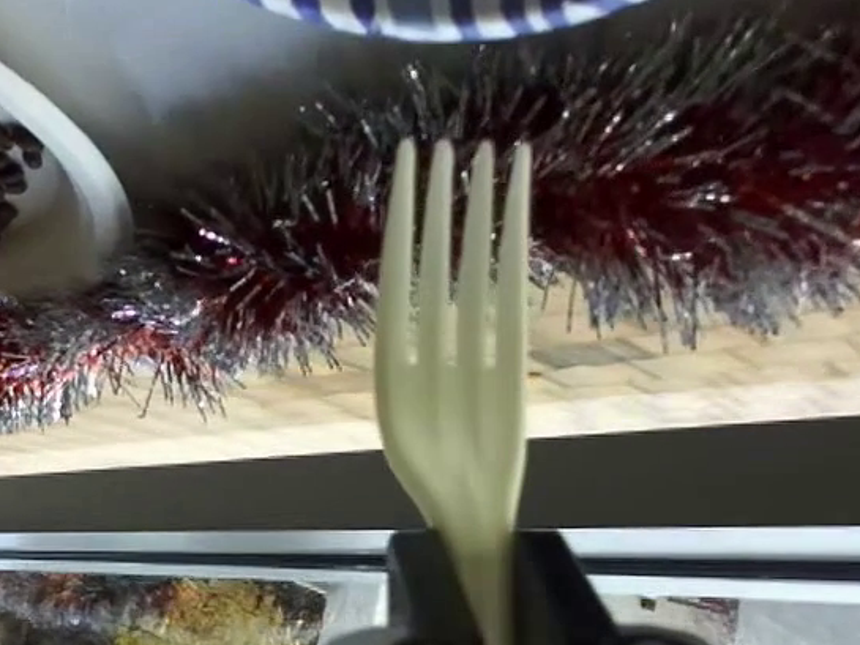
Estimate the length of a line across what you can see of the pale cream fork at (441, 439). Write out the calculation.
Real size ≈ 2.1 cm
Edge pixels: (382, 439), (526, 439)
Size in pixels = 526 - 382 = 144 px
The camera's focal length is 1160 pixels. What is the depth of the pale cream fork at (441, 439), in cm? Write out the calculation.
Distance = focal length × real size / size in pixels = 1160 × 2.1 / 144 = 16.9 cm
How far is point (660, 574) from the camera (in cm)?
52.6
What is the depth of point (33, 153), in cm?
40.5
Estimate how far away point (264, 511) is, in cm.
63.6
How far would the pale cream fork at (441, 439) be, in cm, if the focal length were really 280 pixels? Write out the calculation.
Distance = focal length × real size / size in pixels = 280 × 2.1 / 144 = 4.1 cm
